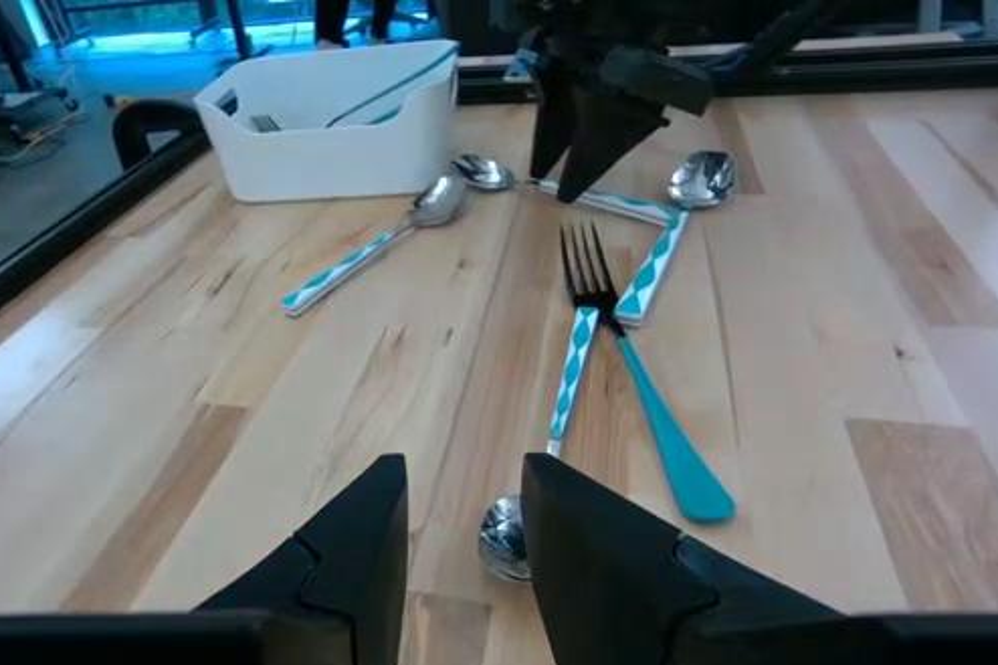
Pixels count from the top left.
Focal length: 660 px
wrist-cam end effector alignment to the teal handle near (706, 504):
103 mm right and 76 mm down
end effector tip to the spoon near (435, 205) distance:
370 mm
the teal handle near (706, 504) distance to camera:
246 mm
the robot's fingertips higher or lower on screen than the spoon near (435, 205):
lower
